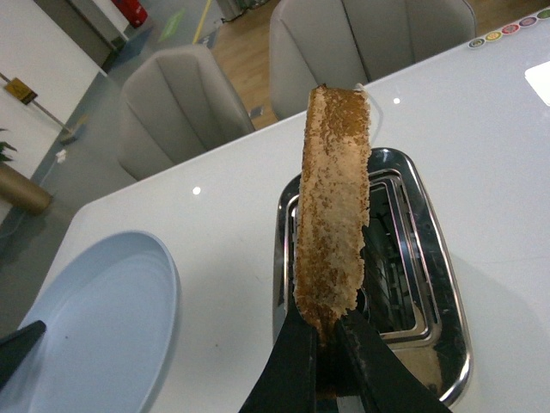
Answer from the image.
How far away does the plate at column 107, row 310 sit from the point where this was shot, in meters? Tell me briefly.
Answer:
The plate at column 107, row 310 appears at a camera distance of 0.314 metres.
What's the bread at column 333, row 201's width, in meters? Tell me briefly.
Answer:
In reality, the bread at column 333, row 201 is 0.018 metres wide.
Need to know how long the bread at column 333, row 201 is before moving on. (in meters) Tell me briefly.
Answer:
The maximum extent of the bread at column 333, row 201 is roughly 0.069 metres.
